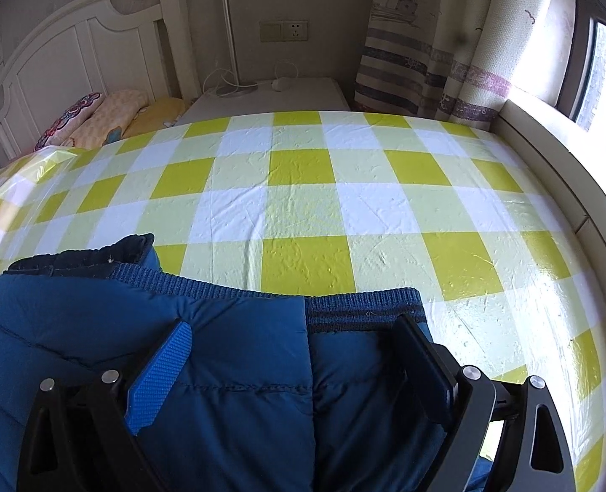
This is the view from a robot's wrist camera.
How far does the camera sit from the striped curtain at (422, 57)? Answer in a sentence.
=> Judging by eye, the striped curtain at (422, 57) is 48.0 centimeters from the camera.
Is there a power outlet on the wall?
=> Yes, there is an outlet on the back wall.
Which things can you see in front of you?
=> Jacket, checked cover, headboard, pillows, nightstand, cable, wall outlet, curtain, window
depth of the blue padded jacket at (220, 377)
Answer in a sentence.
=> The camera sees the blue padded jacket at (220, 377) at a depth of 10.3 centimeters.
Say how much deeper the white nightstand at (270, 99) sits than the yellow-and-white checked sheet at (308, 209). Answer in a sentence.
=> The depth of the white nightstand at (270, 99) minus the depth of the yellow-and-white checked sheet at (308, 209) comes out to 50.8 centimeters.
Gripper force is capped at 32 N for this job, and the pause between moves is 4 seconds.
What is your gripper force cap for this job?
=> 32 N
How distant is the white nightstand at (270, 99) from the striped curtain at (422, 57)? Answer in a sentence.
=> The distance from the striped curtain at (422, 57) to the white nightstand at (270, 99) is 46.0 centimeters.
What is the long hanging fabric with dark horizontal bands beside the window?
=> A curtain
